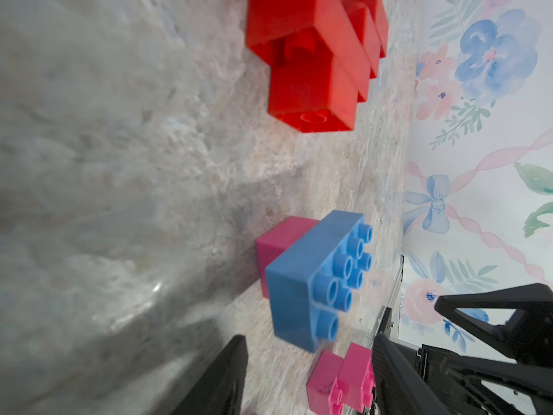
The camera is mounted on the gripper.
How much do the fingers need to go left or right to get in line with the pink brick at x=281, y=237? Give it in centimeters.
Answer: left: 1.3 cm
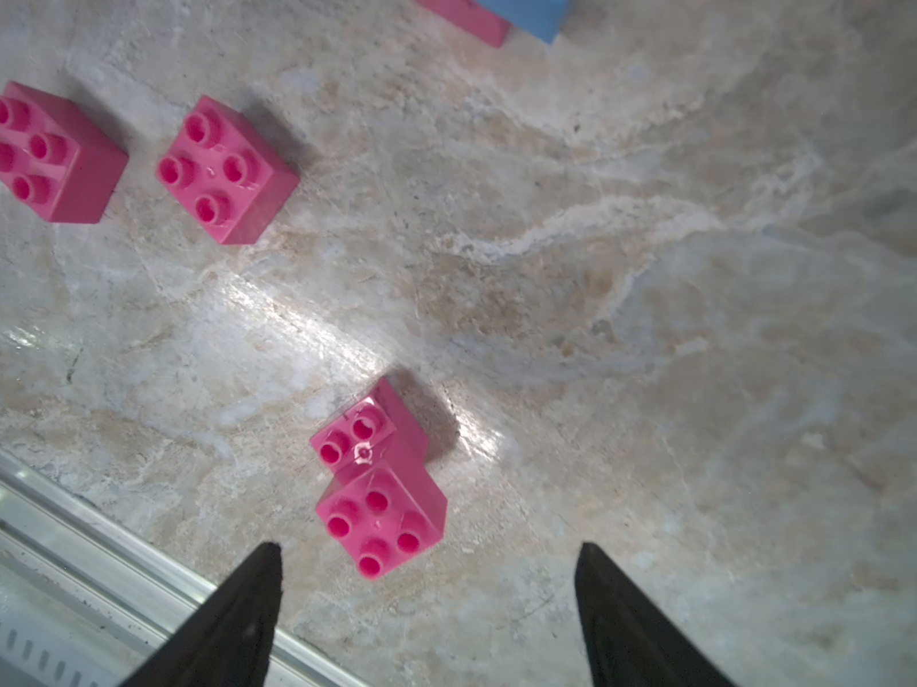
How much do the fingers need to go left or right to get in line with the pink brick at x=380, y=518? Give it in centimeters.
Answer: left: 1.9 cm
